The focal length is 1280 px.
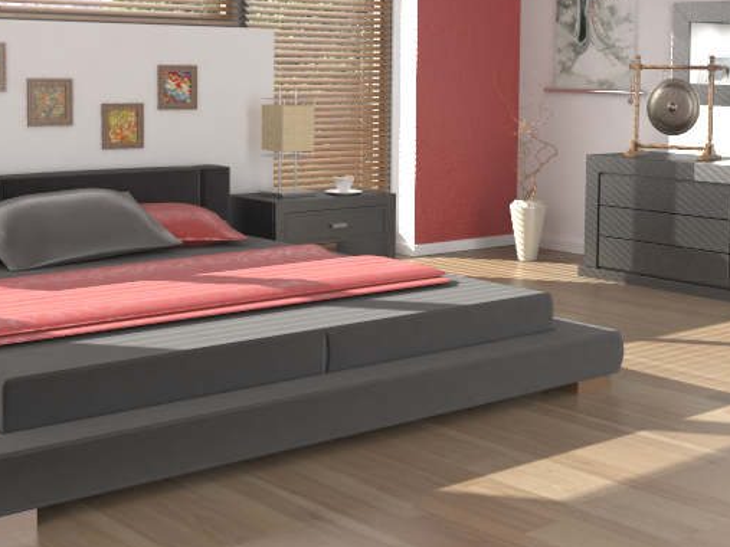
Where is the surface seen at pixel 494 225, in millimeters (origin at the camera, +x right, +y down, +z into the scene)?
(746, -278, 7320)

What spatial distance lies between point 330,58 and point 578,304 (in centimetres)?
204

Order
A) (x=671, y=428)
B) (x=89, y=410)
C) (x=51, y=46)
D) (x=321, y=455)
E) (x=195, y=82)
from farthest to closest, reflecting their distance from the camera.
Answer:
(x=195, y=82) → (x=51, y=46) → (x=671, y=428) → (x=321, y=455) → (x=89, y=410)

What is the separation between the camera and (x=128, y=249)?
4.76 meters

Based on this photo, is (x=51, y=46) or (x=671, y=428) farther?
(x=51, y=46)

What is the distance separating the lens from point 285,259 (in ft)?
15.0

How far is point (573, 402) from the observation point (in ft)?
13.1

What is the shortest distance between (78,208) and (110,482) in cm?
194

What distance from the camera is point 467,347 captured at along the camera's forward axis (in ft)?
12.7

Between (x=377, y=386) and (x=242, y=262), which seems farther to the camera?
(x=242, y=262)

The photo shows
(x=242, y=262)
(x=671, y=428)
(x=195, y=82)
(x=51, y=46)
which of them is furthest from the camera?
(x=195, y=82)

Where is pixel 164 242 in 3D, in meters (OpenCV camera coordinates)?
(-0.76, -0.12, 4.88)

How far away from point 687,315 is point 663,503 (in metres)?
2.38

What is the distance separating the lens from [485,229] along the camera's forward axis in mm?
7279

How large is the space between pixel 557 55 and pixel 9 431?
4721mm

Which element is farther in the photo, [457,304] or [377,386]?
[457,304]

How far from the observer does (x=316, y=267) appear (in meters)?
4.28

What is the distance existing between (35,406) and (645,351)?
243 centimetres

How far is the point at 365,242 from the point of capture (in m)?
6.24

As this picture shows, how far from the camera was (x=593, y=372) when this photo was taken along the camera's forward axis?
160 inches

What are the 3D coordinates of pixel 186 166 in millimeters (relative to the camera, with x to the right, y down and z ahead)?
(-799, -483, 5741)

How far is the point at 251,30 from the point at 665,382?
9.08ft

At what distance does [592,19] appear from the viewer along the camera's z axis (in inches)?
268
